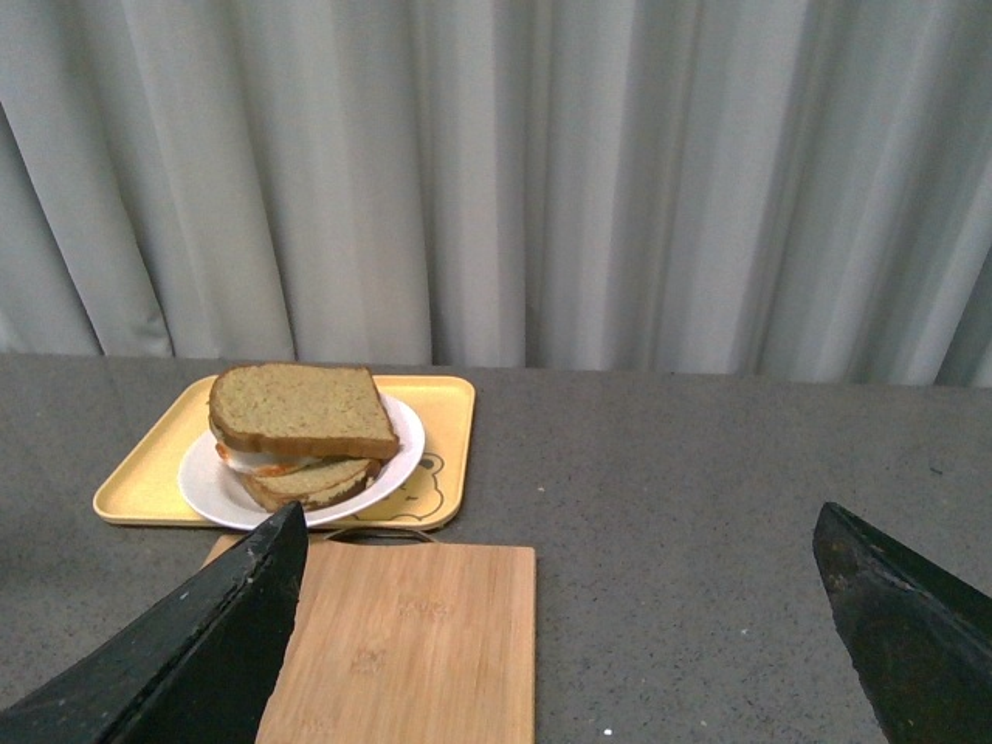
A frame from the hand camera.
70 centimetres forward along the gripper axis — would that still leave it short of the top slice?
no
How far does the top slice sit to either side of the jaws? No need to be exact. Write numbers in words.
left by eighteen centimetres
